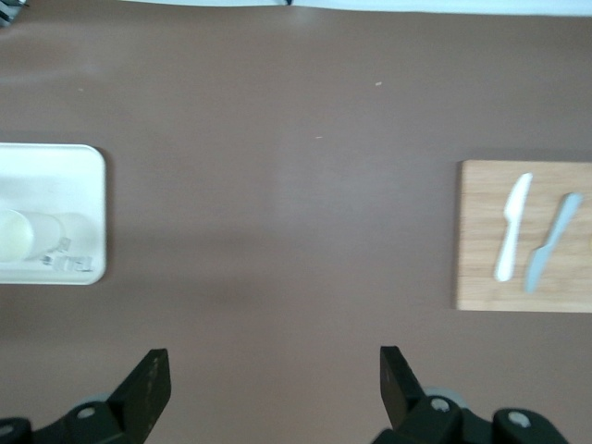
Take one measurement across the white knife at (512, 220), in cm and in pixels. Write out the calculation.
True size ~ 17.1 cm
Opposite edges: (500, 281), (521, 175)
Size in the image = sqrt((521 - 500)**2 + (281 - 175)**2) = 108 px
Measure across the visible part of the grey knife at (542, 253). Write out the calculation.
True size ~ 16.9 cm
Opposite edges: (524, 288), (575, 192)
Size in the image = sqrt((575 - 524)**2 + (288 - 192)**2) = 109 px
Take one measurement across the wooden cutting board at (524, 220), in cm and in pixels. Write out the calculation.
True size ~ 23.5 cm
Opposite edges: (523, 310), (526, 162)
Size in the image = sqrt((526 - 523)**2 + (310 - 162)**2) = 148 px
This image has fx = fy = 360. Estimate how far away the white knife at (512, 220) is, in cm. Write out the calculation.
Distance from the camera = focal length * true size / size in the image = 360 * 17.1 / 108 = 57.0 cm
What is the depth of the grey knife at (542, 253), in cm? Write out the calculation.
Distance from the camera = focal length * true size / size in the image = 360 * 16.9 / 109 = 55.8 cm
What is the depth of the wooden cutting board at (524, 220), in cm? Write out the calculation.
Distance from the camera = focal length * true size / size in the image = 360 * 23.5 / 148 = 57.2 cm
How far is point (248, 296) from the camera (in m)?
0.57
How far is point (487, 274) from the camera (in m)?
0.56
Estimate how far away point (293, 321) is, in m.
0.58
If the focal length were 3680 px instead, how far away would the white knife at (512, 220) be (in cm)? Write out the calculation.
Distance from the camera = focal length * true size / size in the image = 3680 * 17.1 / 108 = 582.7 cm
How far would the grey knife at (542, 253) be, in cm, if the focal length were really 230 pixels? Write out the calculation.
Distance from the camera = focal length * true size / size in the image = 230 * 16.9 / 109 = 35.7 cm
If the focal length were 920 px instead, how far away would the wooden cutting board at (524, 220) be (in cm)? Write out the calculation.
Distance from the camera = focal length * true size / size in the image = 920 * 23.5 / 148 = 146.1 cm
